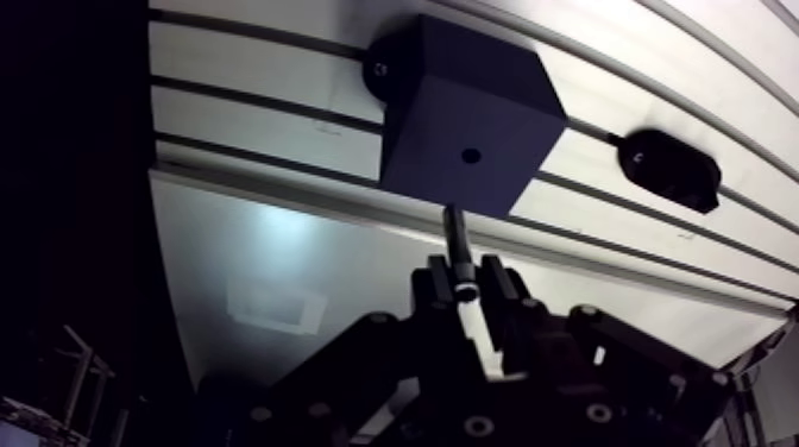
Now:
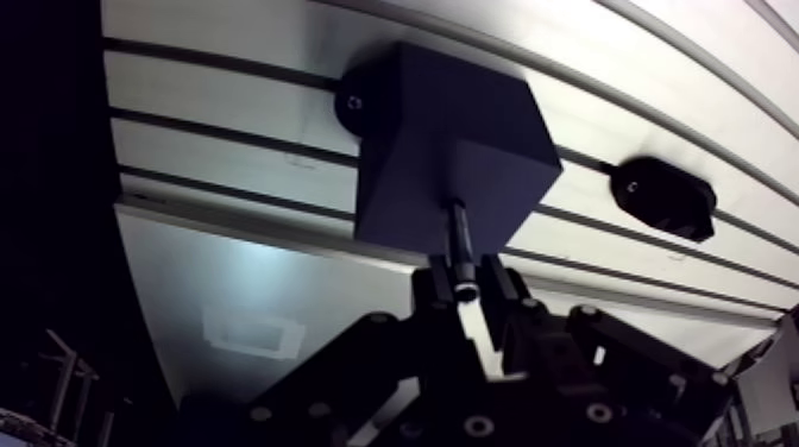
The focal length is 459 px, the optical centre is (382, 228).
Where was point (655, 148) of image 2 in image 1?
[660, 120]
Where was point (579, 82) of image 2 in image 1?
[585, 55]
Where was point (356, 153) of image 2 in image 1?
[380, 120]
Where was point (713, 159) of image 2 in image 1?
[716, 134]
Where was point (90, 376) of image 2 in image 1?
[106, 373]
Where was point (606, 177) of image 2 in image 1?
[614, 149]
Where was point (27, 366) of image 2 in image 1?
[43, 361]
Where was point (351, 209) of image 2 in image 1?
[374, 176]
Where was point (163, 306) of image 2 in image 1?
[188, 277]
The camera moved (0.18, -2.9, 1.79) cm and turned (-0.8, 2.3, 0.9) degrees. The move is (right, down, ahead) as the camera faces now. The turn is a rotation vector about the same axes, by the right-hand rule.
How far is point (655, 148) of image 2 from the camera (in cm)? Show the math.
Same point in image 1: (660, 120)
Lens distortion: too large to triangulate
Estimated depth ~ 25.8 cm
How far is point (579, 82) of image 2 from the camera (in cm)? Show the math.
Same point in image 1: (585, 55)
Lens distortion: too large to triangulate
Estimated depth ~ 23.3 cm
